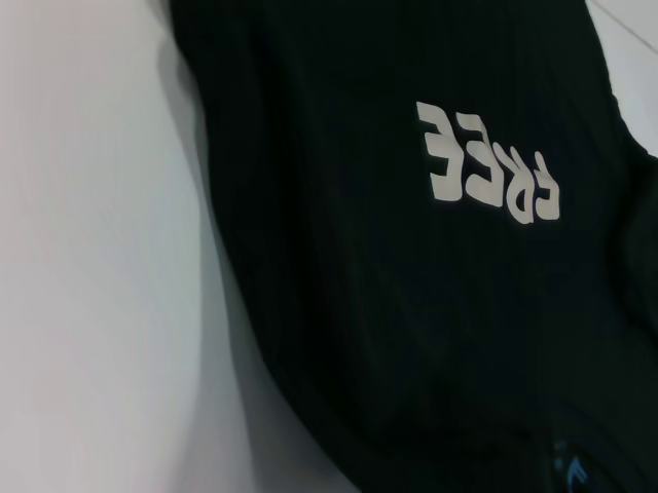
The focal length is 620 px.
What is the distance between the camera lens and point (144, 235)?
185 mm

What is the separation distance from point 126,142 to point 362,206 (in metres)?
0.097

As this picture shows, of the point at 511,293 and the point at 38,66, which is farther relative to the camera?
the point at 511,293

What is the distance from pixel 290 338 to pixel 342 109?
0.337 feet

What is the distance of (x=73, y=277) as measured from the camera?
0.545 feet

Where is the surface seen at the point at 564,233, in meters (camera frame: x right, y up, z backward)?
(0.154, 0.011, -0.401)

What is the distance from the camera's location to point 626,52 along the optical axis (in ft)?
2.127

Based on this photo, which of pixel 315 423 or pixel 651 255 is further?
pixel 651 255

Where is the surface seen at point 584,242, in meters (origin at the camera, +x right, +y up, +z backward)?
(0.174, 0.005, -0.419)

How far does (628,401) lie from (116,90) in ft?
1.175

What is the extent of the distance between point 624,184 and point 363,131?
1.060 ft

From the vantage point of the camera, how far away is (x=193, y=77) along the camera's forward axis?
0.712 feet

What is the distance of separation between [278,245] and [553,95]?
31.7 cm

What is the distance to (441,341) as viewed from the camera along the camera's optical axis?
0.860 ft

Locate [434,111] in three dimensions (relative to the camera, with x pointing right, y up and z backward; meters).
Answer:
(0.058, 0.071, -0.321)

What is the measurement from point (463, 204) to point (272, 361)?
0.152 m

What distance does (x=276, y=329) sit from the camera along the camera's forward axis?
0.682 ft

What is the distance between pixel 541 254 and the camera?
0.369 metres

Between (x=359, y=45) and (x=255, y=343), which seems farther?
(x=359, y=45)

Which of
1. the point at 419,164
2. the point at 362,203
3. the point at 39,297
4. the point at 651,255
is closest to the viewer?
the point at 39,297

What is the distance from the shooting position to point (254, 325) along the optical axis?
0.670 ft

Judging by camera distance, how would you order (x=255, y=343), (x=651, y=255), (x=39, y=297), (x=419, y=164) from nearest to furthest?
1. (x=39, y=297)
2. (x=255, y=343)
3. (x=419, y=164)
4. (x=651, y=255)

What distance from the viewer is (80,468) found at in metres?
0.154
